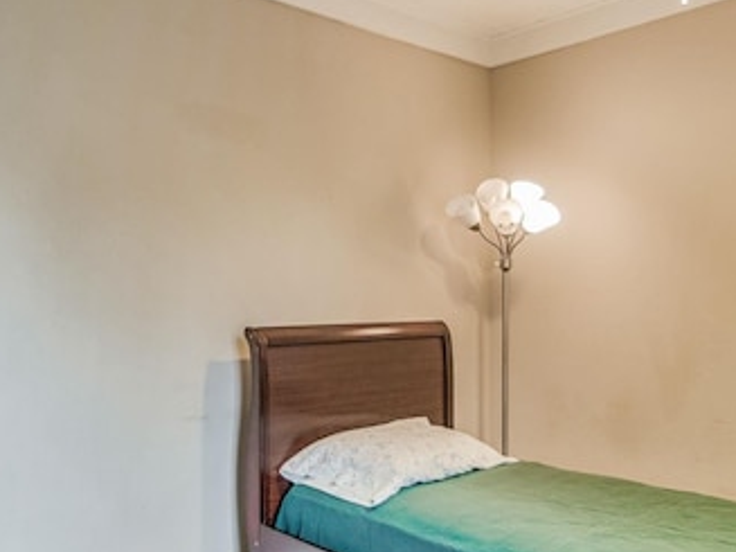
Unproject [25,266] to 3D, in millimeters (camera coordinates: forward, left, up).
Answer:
(2286, 1124, 30)

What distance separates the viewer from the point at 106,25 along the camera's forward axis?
2.52m

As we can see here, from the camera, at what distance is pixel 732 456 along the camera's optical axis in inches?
123

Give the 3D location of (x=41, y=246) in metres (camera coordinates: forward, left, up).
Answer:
(2.33, 1.09, 0.10)

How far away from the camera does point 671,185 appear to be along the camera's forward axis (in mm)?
3342

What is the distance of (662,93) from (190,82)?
204 cm

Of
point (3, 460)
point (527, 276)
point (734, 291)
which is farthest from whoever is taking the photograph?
point (527, 276)

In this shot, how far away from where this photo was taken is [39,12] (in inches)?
92.8

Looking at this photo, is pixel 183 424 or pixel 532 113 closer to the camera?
pixel 183 424

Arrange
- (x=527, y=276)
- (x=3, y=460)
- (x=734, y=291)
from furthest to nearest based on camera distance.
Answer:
(x=527, y=276)
(x=734, y=291)
(x=3, y=460)

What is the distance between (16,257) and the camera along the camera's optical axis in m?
2.27

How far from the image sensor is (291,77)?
3090 mm

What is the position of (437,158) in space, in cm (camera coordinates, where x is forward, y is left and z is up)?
(373, -33, 57)

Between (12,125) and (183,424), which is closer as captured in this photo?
(12,125)

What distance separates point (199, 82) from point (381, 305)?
1.30 m

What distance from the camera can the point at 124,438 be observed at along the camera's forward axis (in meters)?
2.51

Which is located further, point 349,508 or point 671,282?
point 671,282

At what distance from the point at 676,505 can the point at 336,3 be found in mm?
2364

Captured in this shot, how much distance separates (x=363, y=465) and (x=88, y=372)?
100 cm

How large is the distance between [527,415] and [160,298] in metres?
2.08

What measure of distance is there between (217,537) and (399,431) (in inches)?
32.7

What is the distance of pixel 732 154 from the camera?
10.4ft

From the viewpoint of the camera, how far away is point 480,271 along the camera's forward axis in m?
3.95
